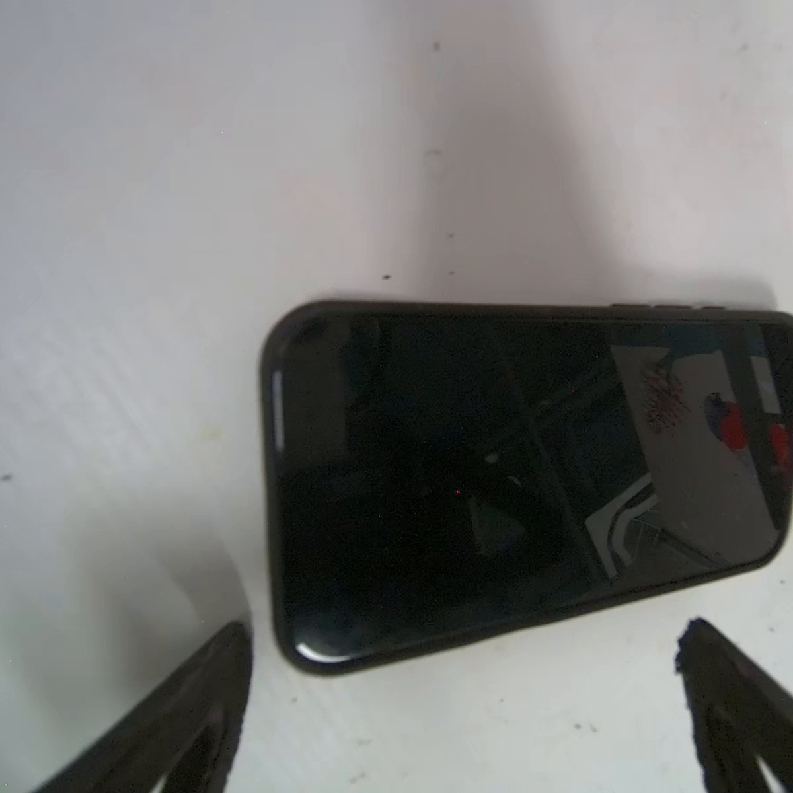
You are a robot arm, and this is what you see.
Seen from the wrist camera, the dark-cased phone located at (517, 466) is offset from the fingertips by 1.3 cm to the right.
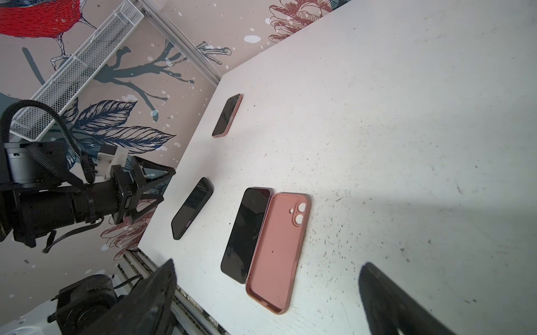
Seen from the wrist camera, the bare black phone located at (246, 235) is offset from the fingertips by 3.3 cm to the left.
